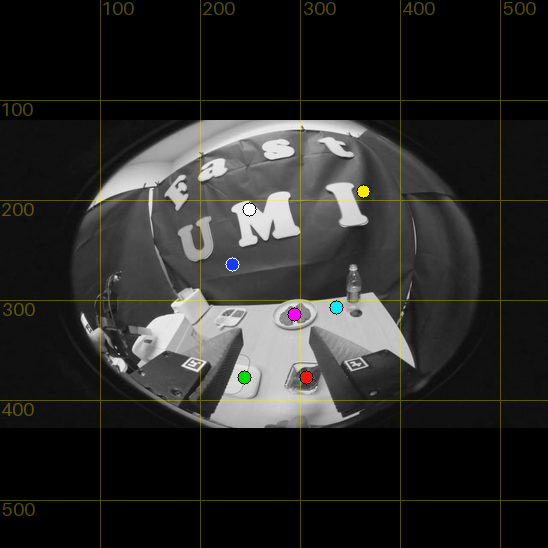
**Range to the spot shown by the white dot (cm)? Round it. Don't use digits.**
Seventy-three centimetres.

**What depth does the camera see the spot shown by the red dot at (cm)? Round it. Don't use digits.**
Twenty-one centimetres.

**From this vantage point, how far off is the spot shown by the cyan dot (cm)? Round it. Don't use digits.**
Fifty-seven centimetres.

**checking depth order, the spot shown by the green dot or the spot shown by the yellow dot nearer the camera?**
The spot shown by the green dot.

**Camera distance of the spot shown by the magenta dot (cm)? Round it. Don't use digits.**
Sixty centimetres.

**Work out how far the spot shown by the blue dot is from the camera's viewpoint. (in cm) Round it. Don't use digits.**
Eighty-three centimetres.

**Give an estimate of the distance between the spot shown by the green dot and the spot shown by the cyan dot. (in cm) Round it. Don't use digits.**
Forty-eight centimetres.

